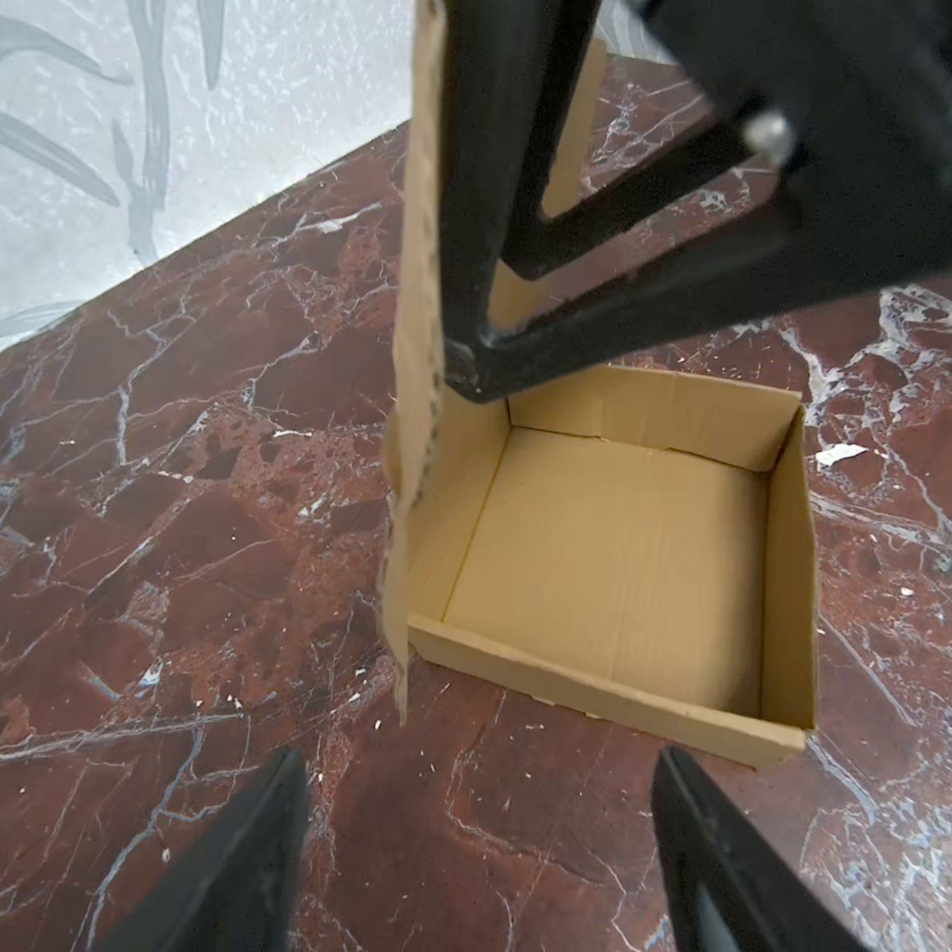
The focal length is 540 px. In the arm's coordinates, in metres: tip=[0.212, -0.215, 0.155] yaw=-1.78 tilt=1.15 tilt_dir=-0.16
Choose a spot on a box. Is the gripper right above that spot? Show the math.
Box: at (613, 566)
Spot straight below the gripper: (525, 860)
Offset right in the picture ~ 0.052 m
Offset up in the picture ~ 0.116 m
Picture right, in the arm's axes = (cos(yaw), sin(yaw)) = (cos(-1.78), sin(-1.78)) = (-0.208, -0.978)
Picture up, in the arm's axes = (-sin(yaw), cos(yaw)) = (0.978, -0.208)
Move = offset right * picture right + offset up * picture up = 0.052 * (-0.208, -0.978) + 0.116 * (0.978, -0.208) = (0.103, -0.075) m
Goal = tip + move = (0.212, -0.215) + (0.103, -0.075) = (0.315, -0.290) m
Distance to move = sqrt(0.103**2 + (-0.075)**2) = 0.127 m
Lined up (within 0.02 m)? 0.127 >= 0.02, so no
